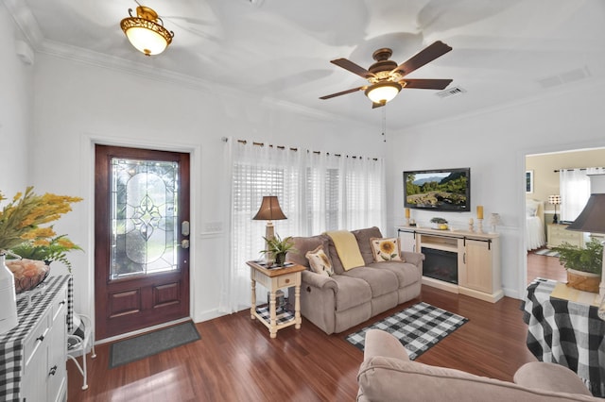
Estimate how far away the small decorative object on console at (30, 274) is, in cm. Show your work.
Edge pixels: (6, 266), (49, 266)
Actual size ≈ 24.1 cm
Size in the image = 49 - 6 = 43 px
Focal length ≈ 250 px
Distance = focal length · actual size / size in the image = 250 · 24.1 / 43 = 140.1 cm
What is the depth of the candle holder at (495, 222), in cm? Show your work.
Edge pixels: (495, 212), (494, 233)
Actual size ≈ 30.9 cm
Size in the image = √((495 - 494)² + (233 - 212)²) = 21 px
Distance = focal length · actual size / size in the image = 250 · 30.9 / 21 = 367.9 cm
